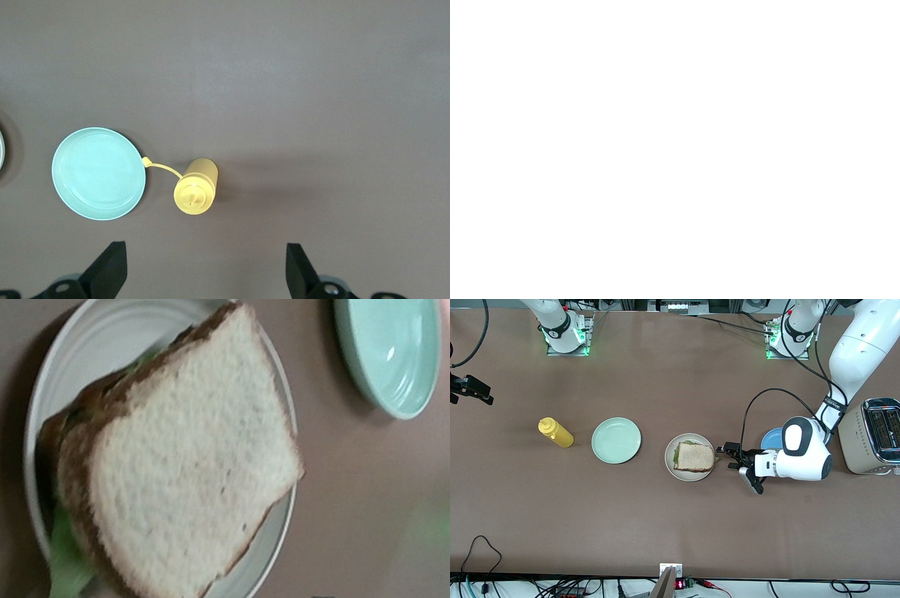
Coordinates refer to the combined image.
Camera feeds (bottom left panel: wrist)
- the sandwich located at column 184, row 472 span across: 13.9 cm
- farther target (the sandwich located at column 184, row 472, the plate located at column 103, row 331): the plate
